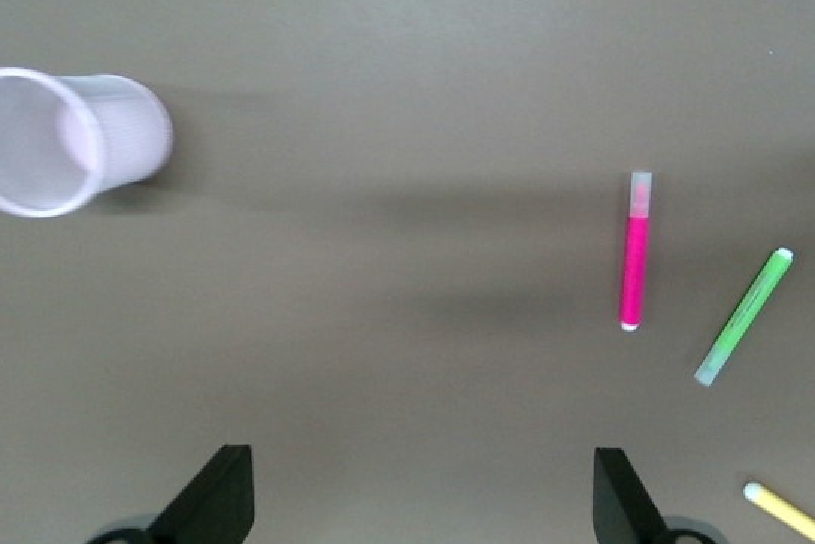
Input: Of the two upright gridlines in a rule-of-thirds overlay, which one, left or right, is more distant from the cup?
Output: right
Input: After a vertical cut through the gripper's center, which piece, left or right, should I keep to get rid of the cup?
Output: right
